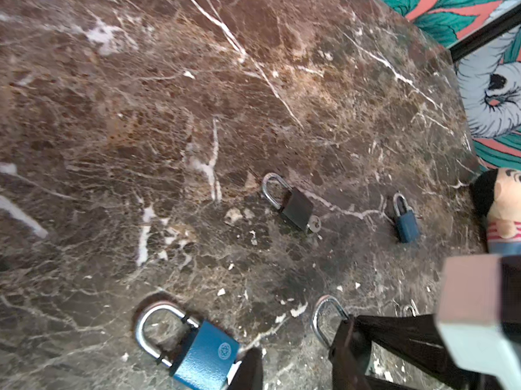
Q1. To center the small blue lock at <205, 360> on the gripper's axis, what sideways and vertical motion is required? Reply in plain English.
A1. Move the gripper 58 mm to the left and 94 mm down.

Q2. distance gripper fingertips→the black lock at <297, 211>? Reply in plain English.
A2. Roughly 191 mm.

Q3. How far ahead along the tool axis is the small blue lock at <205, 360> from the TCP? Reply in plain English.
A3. I'd say 69 mm.

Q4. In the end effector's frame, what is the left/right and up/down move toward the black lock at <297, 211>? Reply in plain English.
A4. To center the black lock at <297, 211> on the tool axis, the gripper moves 7 mm to the right and 51 mm down.

